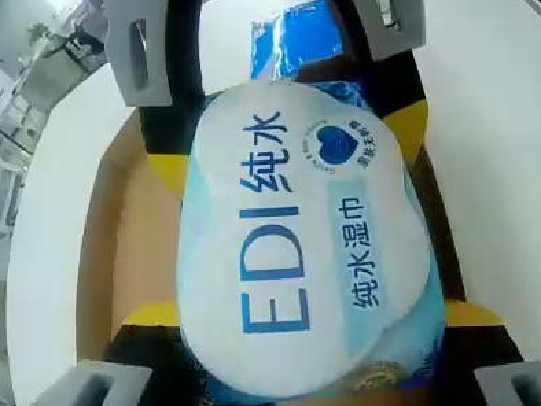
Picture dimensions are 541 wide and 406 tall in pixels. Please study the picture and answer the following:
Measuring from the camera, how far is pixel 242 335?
0.236ft

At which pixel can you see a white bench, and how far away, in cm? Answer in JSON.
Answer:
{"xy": [525, 146], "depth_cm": 18.4}

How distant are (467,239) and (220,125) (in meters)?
0.198

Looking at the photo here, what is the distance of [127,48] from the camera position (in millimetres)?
83

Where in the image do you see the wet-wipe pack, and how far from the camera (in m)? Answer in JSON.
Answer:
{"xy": [298, 242], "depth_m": 0.082}

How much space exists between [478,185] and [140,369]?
9.92 inches

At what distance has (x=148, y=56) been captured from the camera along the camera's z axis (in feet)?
0.282

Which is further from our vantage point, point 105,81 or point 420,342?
point 105,81

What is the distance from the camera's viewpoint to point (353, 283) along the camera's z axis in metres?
0.076

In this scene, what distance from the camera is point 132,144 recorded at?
0.890 ft

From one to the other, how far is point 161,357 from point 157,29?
0.330 ft

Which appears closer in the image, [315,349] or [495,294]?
[315,349]

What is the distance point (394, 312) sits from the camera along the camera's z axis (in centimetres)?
7.1

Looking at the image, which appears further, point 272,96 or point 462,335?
point 272,96

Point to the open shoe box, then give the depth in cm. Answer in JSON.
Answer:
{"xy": [113, 255], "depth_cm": 27.1}

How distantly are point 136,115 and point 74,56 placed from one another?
3.496 meters

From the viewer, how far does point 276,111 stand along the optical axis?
0.105m

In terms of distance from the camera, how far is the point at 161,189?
260 mm

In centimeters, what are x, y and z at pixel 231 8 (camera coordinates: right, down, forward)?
(-8.7, -36.8, 46.5)

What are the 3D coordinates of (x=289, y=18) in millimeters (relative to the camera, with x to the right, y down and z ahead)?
(15, -198, 267)
